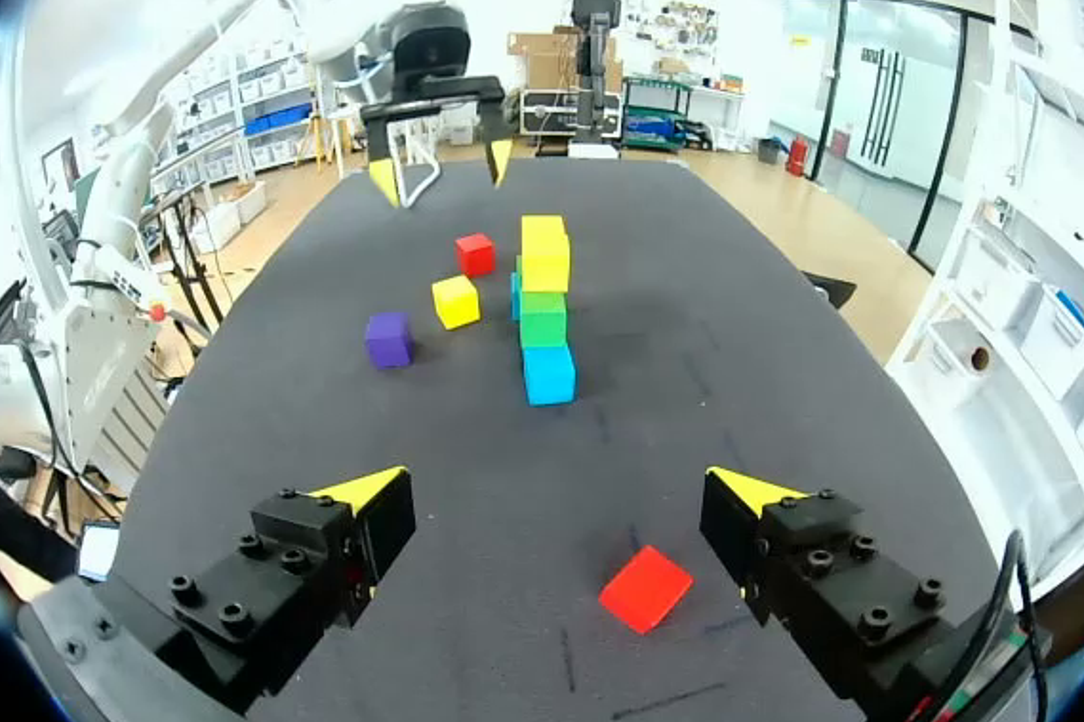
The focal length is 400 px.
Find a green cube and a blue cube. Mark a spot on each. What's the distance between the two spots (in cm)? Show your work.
Green cube: at (542, 313), depth ≈ 25.9 cm
Blue cube: at (549, 370), depth ≈ 26.1 cm
Gap across the image ≈ 3.7 cm
Depth gap = 26.1 − 25.9 = 0.2 cm
Total distance = √(gap across the image² + depth gap²) = √(3.7² + 0.2²) = 3.7 cm
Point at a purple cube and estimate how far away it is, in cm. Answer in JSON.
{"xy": [389, 336], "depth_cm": 27.2}
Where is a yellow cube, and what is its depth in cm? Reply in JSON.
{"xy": [456, 298], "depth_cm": 31.6}
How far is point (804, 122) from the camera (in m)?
3.84
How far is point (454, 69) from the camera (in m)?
0.29
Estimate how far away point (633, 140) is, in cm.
396.7
